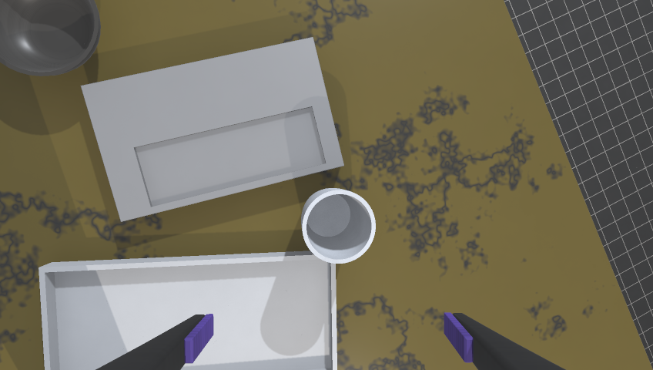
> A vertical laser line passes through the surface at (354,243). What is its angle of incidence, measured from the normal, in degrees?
89°
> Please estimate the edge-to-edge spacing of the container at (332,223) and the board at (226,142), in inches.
0.6 inches
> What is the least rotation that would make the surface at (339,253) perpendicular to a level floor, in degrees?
1°
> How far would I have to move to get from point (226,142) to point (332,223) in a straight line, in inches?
4.6 inches
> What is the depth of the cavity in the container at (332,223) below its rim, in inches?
2.6 inches
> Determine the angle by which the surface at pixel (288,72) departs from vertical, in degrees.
90°
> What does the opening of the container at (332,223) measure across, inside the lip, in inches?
1.9 inches
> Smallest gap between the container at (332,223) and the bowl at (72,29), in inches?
7.9 inches
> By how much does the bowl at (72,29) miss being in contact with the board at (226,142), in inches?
0.5 inches
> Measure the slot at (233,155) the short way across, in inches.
2.0 inches
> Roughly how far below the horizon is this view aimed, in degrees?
83°
